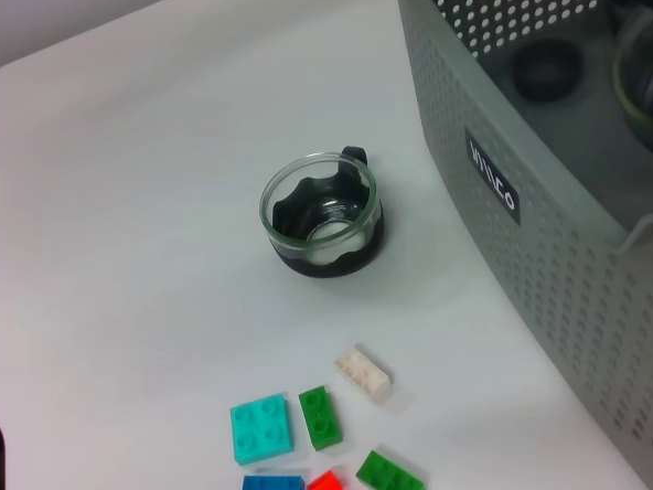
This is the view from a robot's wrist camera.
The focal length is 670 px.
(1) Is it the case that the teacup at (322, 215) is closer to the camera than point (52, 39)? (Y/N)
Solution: Y
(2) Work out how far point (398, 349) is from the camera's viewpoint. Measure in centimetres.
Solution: 39.1 centimetres
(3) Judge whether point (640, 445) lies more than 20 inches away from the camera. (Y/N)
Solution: N
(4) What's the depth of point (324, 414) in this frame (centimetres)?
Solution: 36.9 centimetres
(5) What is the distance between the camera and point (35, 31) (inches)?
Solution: 28.8 inches
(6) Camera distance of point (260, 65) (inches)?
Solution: 23.2 inches
